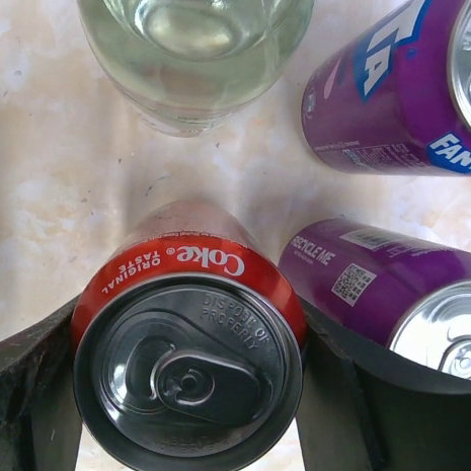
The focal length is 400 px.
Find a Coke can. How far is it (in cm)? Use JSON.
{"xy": [189, 328], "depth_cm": 9.3}
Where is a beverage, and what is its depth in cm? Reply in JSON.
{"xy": [423, 96], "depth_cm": 11.2}
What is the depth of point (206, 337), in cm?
9.3
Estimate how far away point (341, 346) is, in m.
0.09
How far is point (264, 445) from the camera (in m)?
0.10
